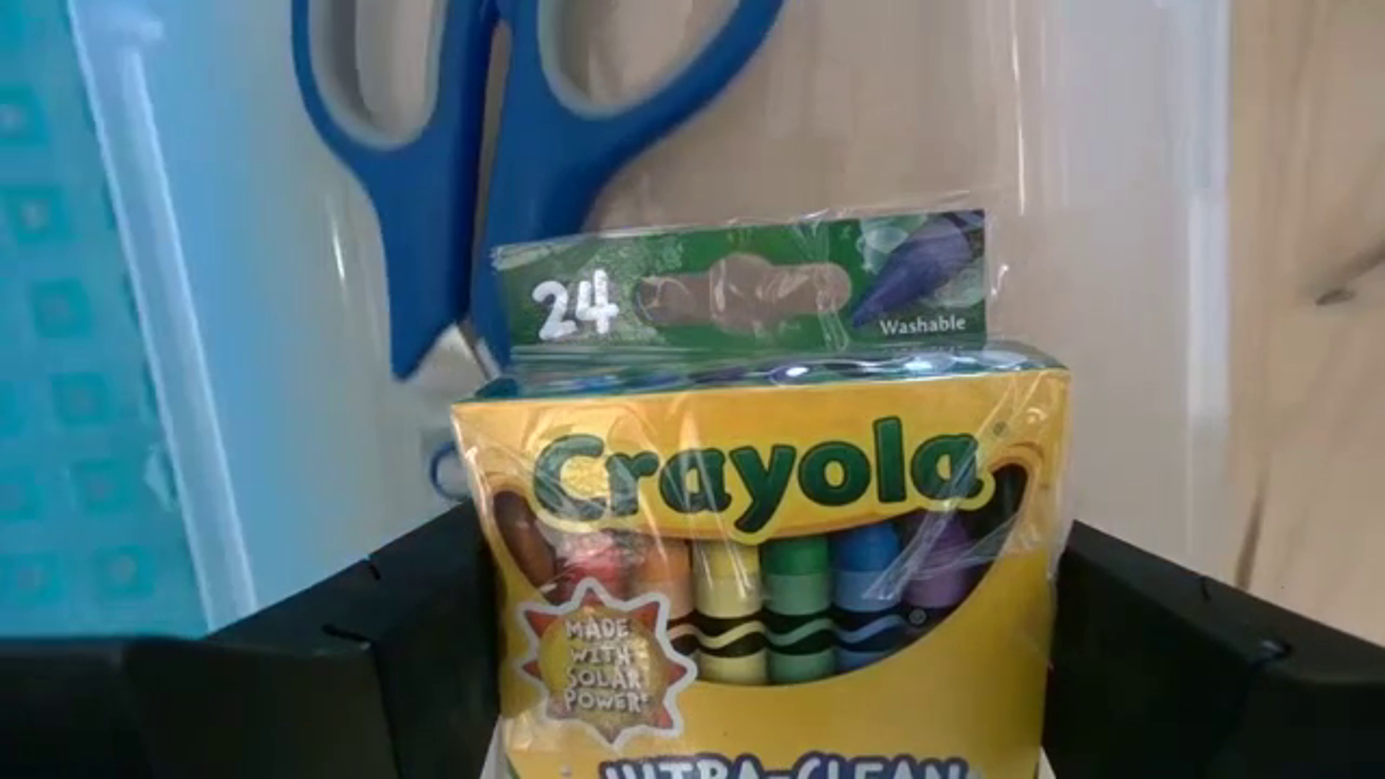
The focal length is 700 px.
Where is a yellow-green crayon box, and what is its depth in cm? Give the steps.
Position in the image: (771, 522)
Edges: (498, 561), (1052, 561)
Span in pixels = 1052 - 498 = 554 px
Real span ≈ 6.4 cm
Distance = focal length * real span / span in pixels = 700 * 6.4 / 554 = 8.1 cm
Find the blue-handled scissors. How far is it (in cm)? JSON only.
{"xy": [570, 139], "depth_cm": 11.2}
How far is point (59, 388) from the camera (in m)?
0.14
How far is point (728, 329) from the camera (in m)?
0.09
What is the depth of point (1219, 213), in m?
0.12
